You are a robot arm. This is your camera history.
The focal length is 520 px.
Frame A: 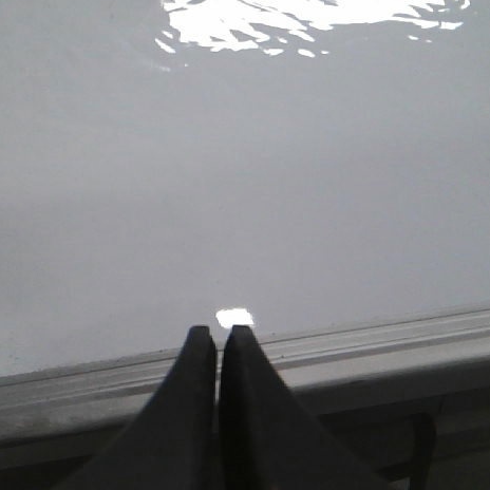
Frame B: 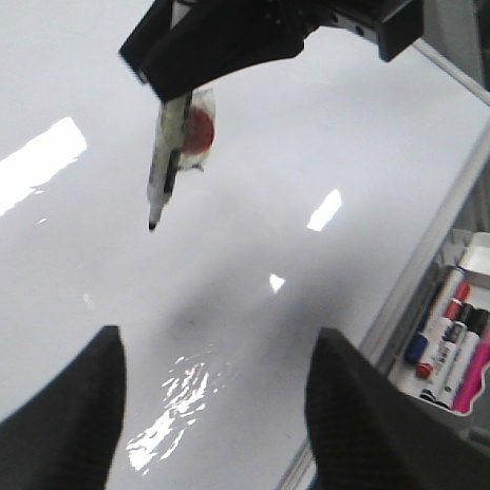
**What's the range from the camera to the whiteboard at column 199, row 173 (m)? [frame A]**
0.175

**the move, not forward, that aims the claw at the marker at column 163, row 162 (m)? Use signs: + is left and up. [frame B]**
(0.026, 0.005)

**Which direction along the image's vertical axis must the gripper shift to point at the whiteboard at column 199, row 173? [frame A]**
up

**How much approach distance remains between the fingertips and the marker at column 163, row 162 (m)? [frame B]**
0.157

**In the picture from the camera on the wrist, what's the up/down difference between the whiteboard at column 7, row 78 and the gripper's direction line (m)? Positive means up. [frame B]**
0.029

